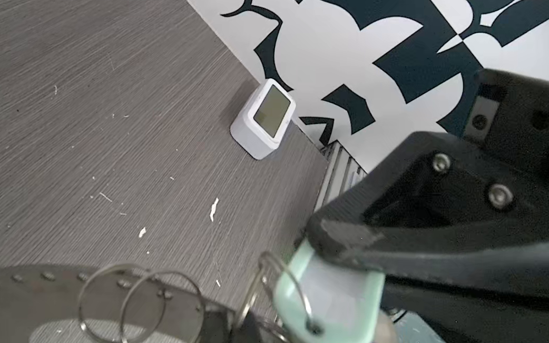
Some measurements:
[request] Please give distance of the point at (351, 110) from the point at (78, 16). [cm] Number only.
[reply] 52.2
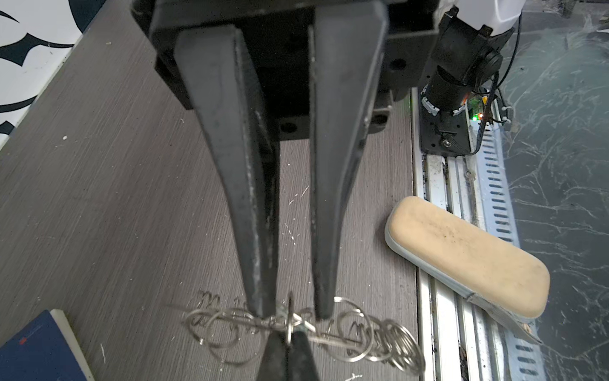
[request] Please give distance of the point at (60, 105) from the point at (204, 57). [cm] Number only.
[reply] 62.5
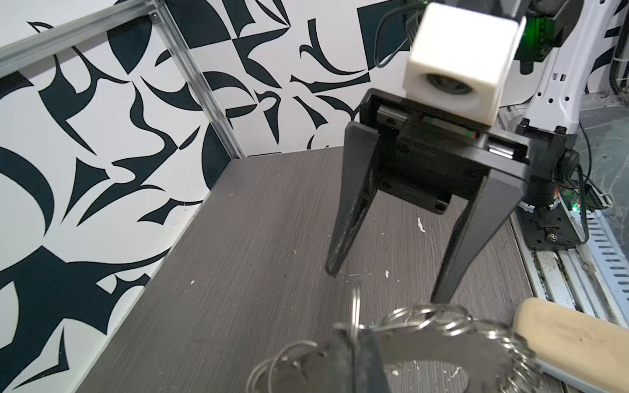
[request] Please give distance of the point at (472, 221) from the point at (166, 287). [cm] Number only.
[reply] 64.5
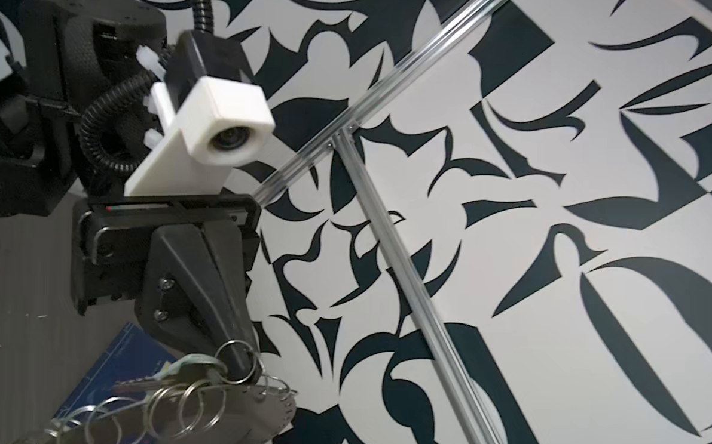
[request] Please give distance of the point at (611, 420) from the point at (443, 249). [cm] Number only.
[reply] 32.5
